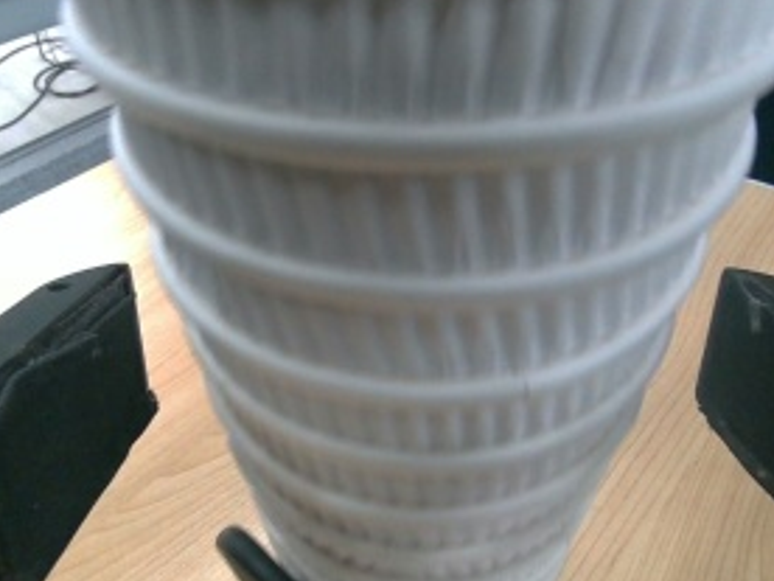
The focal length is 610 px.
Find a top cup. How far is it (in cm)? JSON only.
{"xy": [368, 40], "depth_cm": 3.9}
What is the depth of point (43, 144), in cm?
168.0
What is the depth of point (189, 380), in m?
0.323
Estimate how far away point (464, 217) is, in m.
0.046
